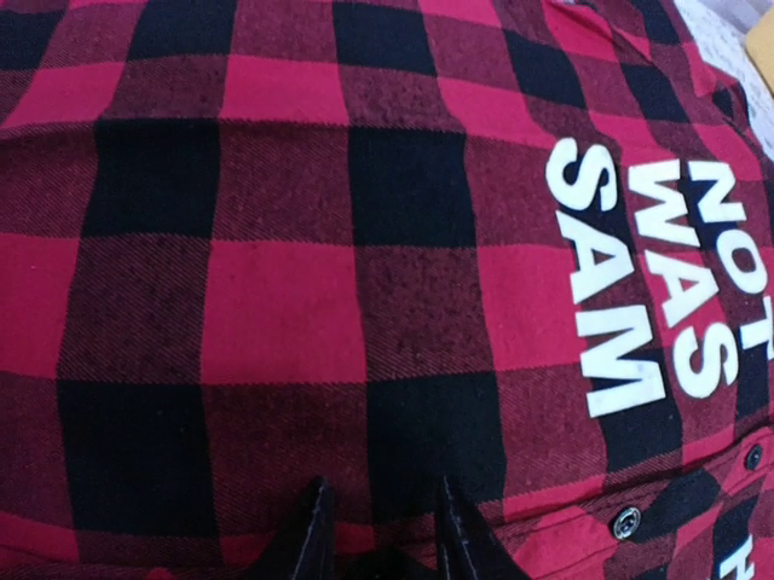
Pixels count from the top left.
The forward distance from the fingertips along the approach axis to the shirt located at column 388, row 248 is 4 cm.
